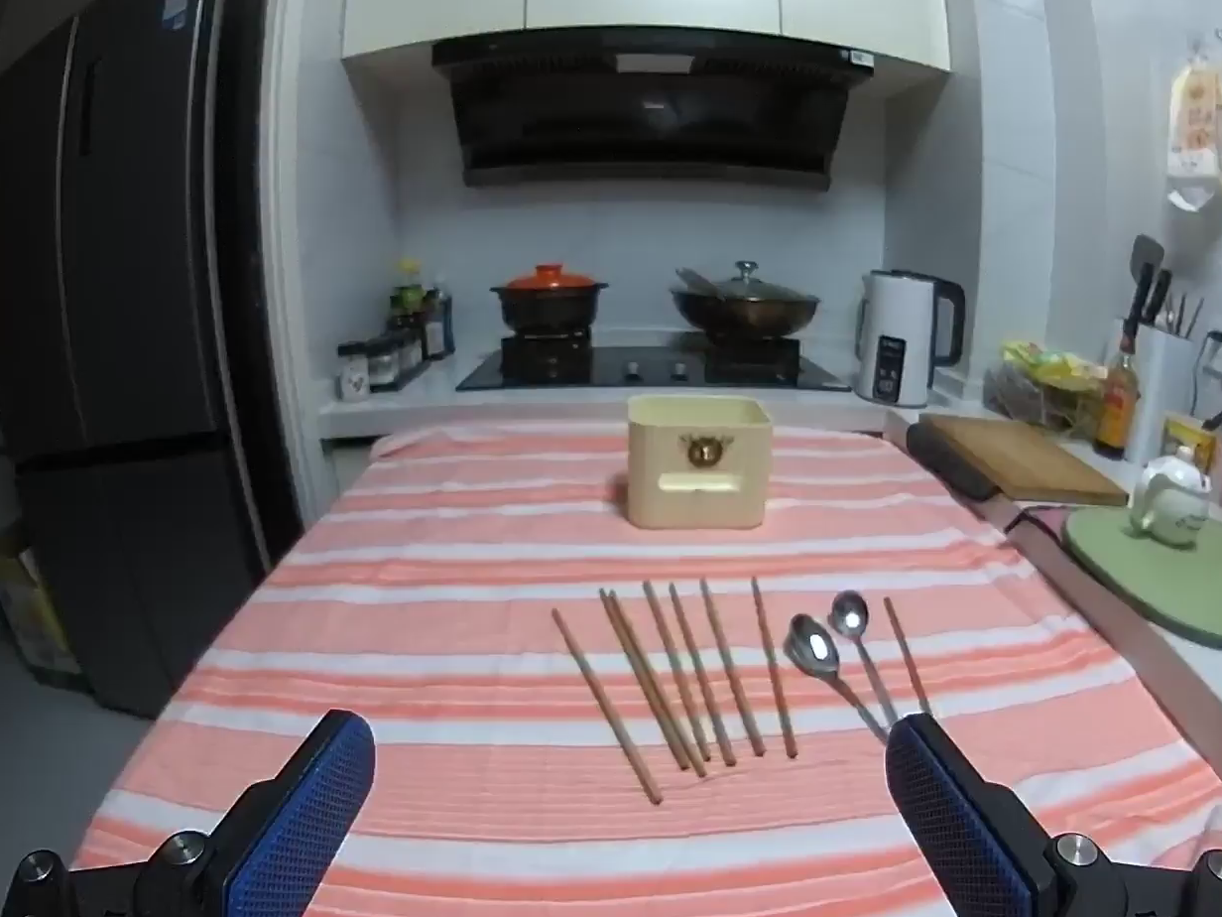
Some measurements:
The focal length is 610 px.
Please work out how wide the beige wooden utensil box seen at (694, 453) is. I'd say 6 inches.
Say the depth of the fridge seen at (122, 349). Looks like 34 inches.
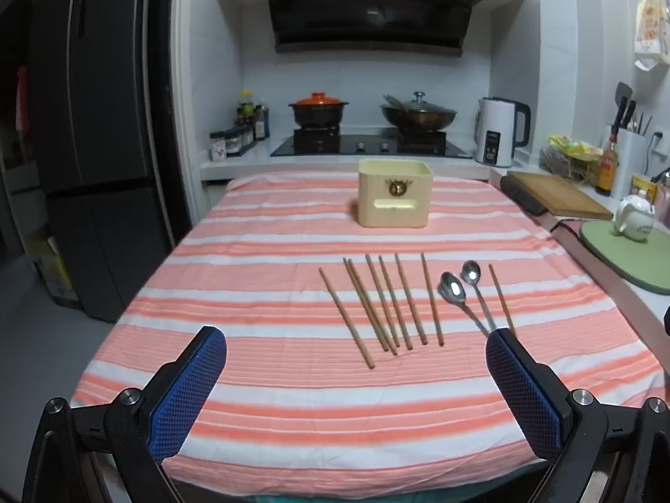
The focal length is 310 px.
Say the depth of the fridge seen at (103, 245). Looks like 42 inches.
